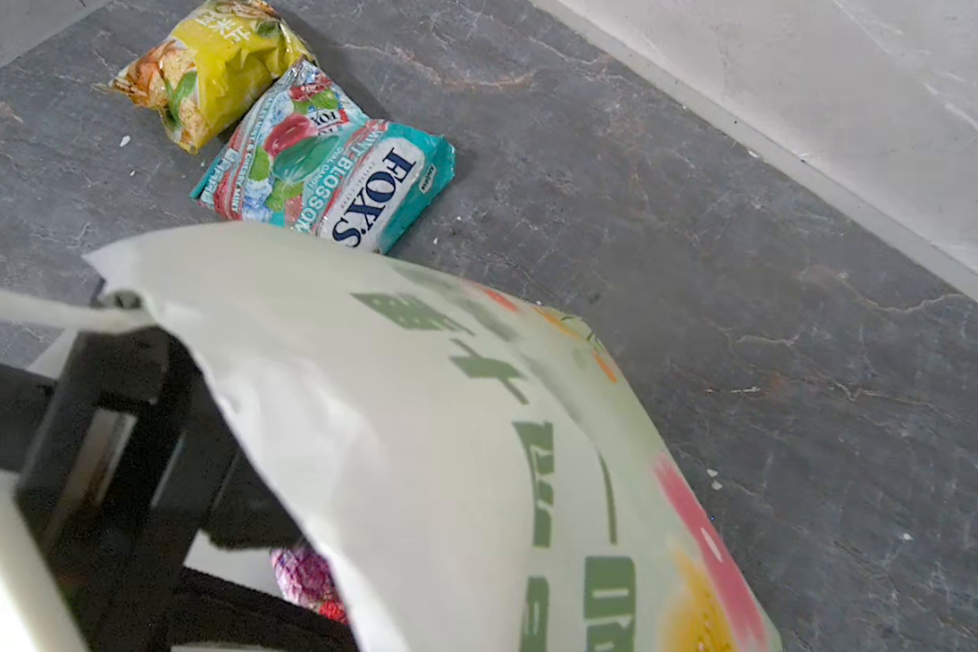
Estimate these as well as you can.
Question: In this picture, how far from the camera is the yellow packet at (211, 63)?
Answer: 423 millimeters

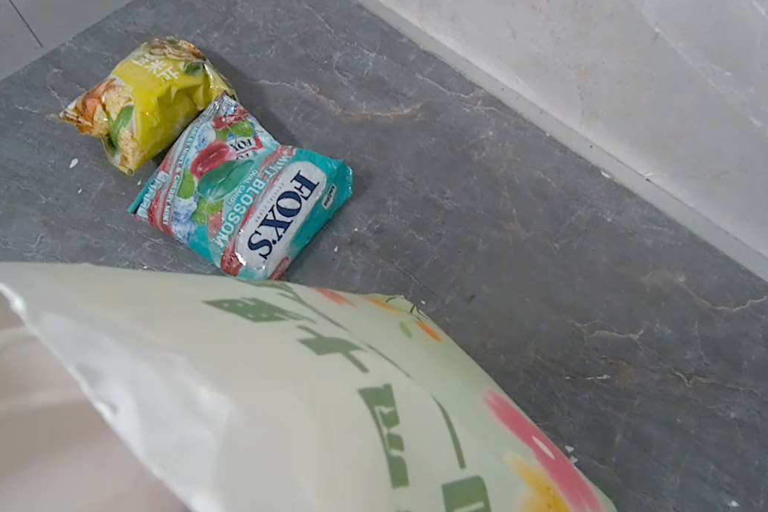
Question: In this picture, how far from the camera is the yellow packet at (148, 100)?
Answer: 417 millimeters

